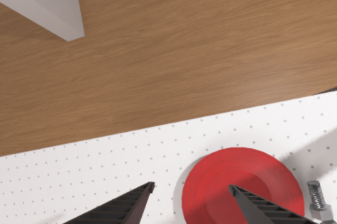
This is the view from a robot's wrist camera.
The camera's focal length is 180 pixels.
Query: Which way, up or down in its own camera frame, should the end effector shift to point directly at the bolt?
Result: Down, in the camera frame.
Query: From the wrist camera view, how far is the plate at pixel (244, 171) from the fingertips? Roughly is fine.
Result: Approximately 227 mm.
Query: Compute the lateral displacement of the bolt from the center of the fingertips. Roughly is fine.
Result: My estimate is 232 mm right.
